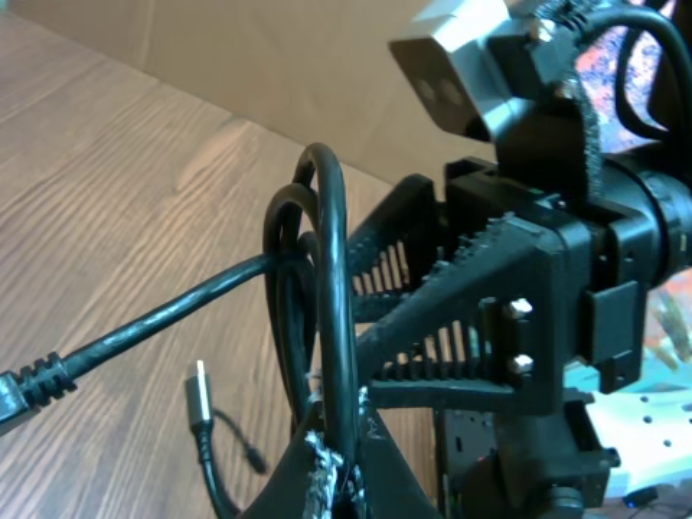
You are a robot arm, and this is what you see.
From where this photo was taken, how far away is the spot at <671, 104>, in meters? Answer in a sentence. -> From the viewpoint of this photo, the spot at <671, 104> is 0.173 m away.
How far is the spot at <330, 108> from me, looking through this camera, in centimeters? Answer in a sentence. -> The depth of the spot at <330, 108> is 76.8 cm.
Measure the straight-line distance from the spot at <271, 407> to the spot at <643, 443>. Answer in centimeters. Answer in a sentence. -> The straight-line distance between the spot at <271, 407> and the spot at <643, 443> is 30.1 cm.
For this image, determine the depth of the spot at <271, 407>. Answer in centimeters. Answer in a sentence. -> From the lens, the spot at <271, 407> is about 43.8 cm away.
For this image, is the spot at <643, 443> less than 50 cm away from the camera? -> yep
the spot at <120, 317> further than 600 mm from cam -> nope
